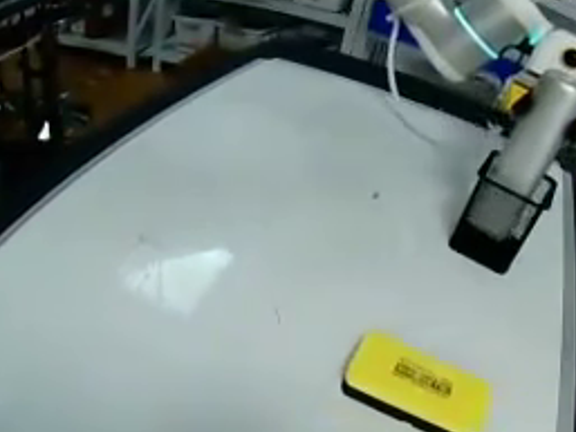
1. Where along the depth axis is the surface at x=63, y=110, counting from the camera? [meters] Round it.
About 2.19m.
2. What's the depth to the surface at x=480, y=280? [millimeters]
Maybe 452mm.
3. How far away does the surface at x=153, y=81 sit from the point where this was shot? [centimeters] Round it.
Close to 261cm.
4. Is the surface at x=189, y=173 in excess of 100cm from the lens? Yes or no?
No
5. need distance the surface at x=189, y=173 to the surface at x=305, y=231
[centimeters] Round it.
Estimated: 16cm.
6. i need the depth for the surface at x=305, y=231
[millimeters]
482mm or so.
